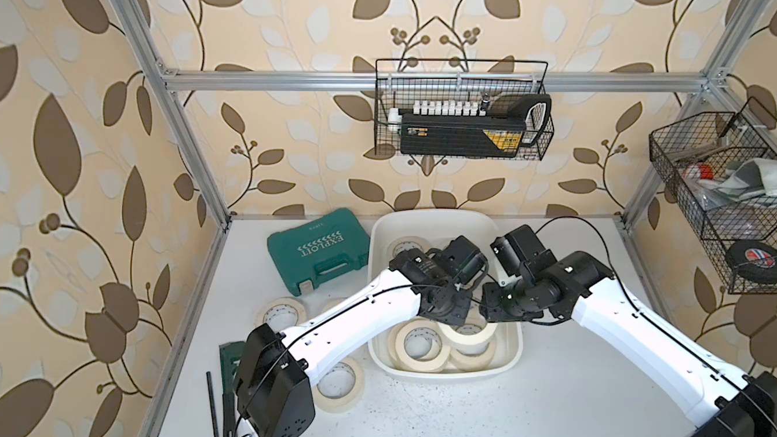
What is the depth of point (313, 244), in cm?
110.4
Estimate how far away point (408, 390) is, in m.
0.912
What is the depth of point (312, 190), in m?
1.201
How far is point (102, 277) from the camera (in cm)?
78.0
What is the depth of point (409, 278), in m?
0.568
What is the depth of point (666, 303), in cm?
110.9
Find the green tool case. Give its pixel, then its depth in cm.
(307, 254), 108.5 cm
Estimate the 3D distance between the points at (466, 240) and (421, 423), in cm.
42.5
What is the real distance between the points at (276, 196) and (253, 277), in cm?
24.5
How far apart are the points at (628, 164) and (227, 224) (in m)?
1.132
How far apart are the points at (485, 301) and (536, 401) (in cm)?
33.4
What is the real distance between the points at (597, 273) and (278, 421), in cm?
43.1
